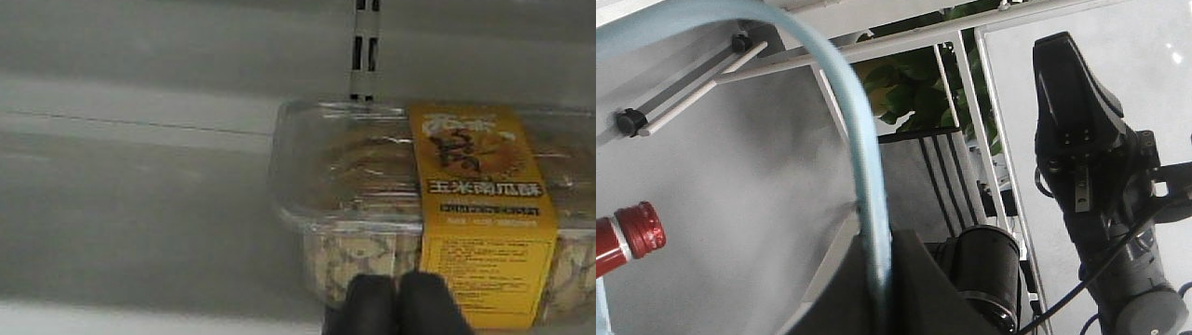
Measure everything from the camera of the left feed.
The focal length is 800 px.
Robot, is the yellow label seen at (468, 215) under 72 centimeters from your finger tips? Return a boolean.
true
